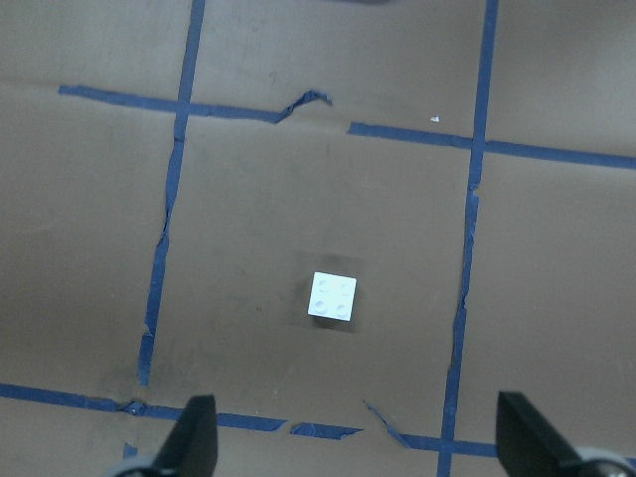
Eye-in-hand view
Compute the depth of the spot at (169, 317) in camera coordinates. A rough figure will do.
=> About 0.36 metres.
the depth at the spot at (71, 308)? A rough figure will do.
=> About 0.36 metres.
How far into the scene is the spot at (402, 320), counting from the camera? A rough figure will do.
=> About 0.36 metres.
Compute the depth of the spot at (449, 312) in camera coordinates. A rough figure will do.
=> About 0.36 metres.
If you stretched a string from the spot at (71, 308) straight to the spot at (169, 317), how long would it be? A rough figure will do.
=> About 0.08 metres.
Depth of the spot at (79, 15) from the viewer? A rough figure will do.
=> About 0.37 metres.
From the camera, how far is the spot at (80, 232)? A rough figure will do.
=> About 0.36 metres.
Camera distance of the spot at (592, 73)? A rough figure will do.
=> About 0.37 metres.
